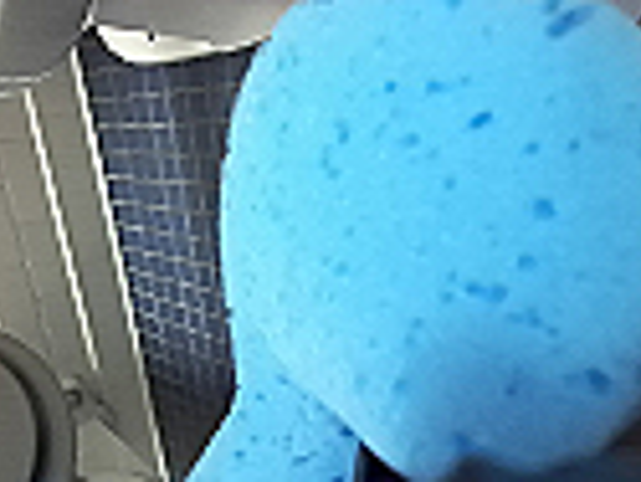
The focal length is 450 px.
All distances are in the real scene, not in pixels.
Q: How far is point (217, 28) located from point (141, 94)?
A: about 31.5 cm
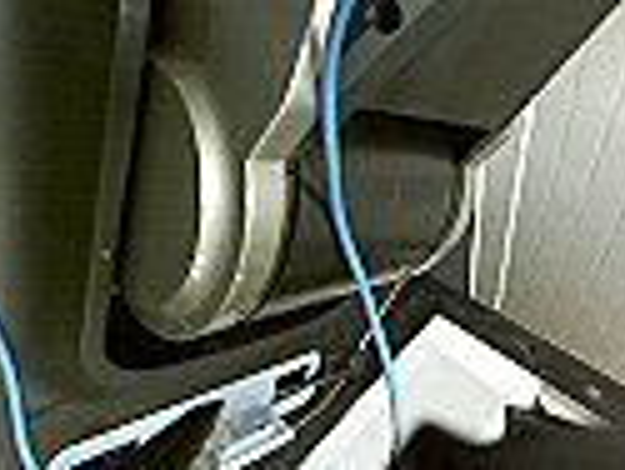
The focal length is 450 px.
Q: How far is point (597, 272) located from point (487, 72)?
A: about 130.6 cm
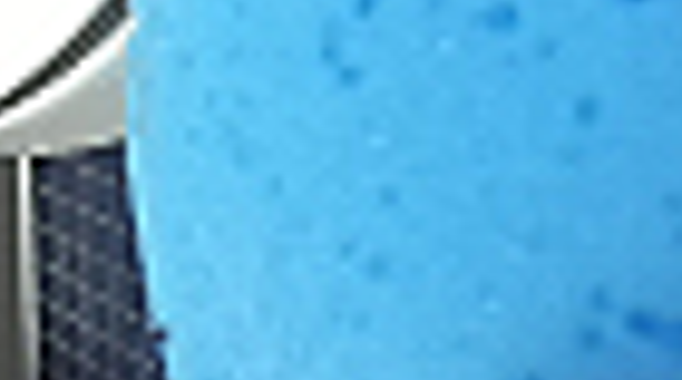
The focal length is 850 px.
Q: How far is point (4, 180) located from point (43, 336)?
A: about 22.5 cm
